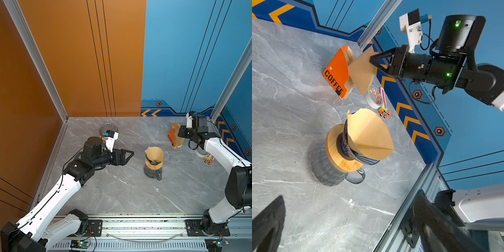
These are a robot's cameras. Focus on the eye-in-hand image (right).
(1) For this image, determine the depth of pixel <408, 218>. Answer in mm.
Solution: That's 496 millimetres.
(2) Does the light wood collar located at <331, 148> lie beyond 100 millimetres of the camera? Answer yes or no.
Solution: Yes.
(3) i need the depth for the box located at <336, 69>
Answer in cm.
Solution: Roughly 45.1 centimetres from the viewpoint.
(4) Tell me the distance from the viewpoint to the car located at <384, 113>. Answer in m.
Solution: I'd say 0.635 metres.
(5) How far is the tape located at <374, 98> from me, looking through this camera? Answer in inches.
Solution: Estimated at 25.7 inches.
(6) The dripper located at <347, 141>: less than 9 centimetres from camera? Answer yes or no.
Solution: No.
